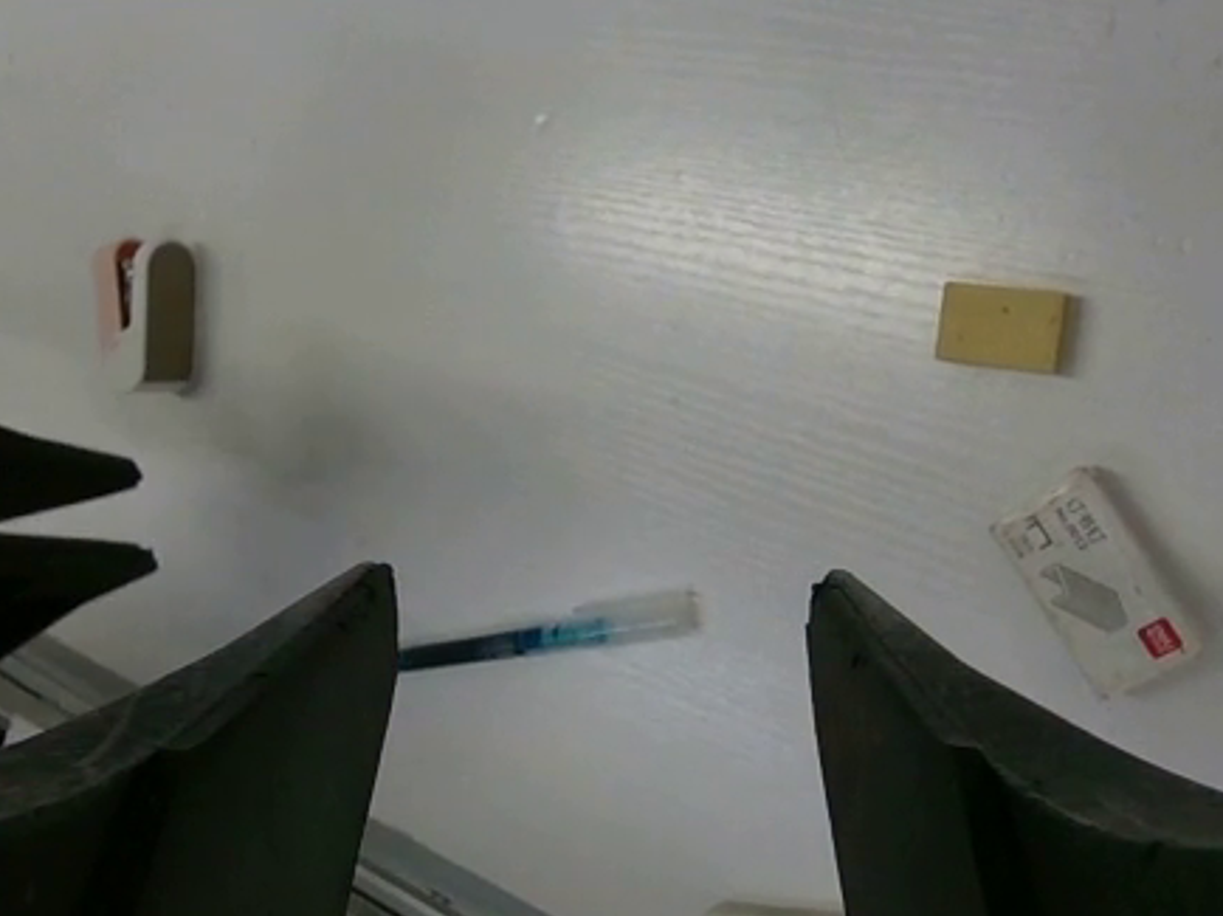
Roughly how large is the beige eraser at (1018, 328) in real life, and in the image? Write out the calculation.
Physical span ~ 3.3 cm
Endpoints: (939, 320), (1065, 334)
Span in pixels = sqrt((1065 - 939)**2 + (334 - 320)**2) = 127 px
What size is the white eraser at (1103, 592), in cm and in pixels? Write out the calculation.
Physical span ~ 5.2 cm
Endpoints: (1043, 499), (1157, 674)
Span in pixels = sqrt((1157 - 1043)**2 + (674 - 499)**2) = 209 px
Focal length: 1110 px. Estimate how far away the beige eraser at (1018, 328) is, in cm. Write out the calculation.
Distance from the camera = focal length * physical span / span in pixels = 1110 * 3.3 / 127 = 28.8 cm
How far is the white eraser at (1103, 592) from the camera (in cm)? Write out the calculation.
Distance from the camera = focal length * physical span / span in pixels = 1110 * 5.2 / 209 = 27.6 cm
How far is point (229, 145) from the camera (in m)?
0.454
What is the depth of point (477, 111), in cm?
39.2
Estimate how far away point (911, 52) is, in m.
0.315
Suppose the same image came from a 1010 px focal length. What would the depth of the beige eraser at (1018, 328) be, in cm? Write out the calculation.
Distance from the camera = focal length * physical span / span in pixels = 1010 * 3.3 / 127 = 26.2 cm
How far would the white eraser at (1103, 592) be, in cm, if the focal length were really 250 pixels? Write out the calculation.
Distance from the camera = focal length * physical span / span in pixels = 250 * 5.2 / 209 = 6.2 cm
